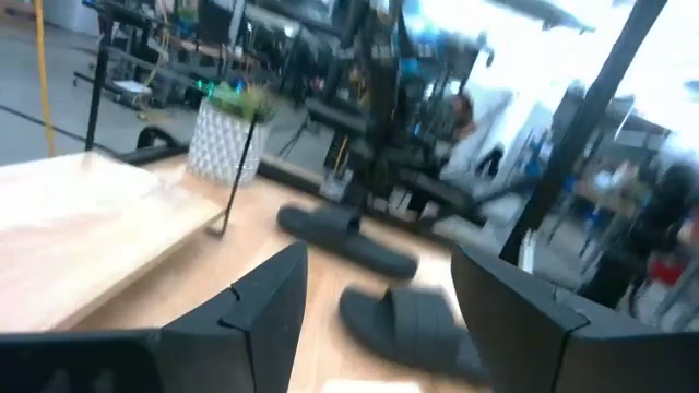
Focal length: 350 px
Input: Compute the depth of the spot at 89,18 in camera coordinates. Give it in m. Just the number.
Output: 4.453
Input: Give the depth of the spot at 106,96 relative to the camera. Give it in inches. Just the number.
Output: 148.6
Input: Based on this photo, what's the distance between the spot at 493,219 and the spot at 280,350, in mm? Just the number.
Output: 943
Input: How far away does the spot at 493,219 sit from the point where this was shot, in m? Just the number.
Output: 0.935
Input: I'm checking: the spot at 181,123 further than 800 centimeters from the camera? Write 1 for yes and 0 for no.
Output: 0
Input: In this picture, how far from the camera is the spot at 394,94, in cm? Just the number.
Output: 68.1
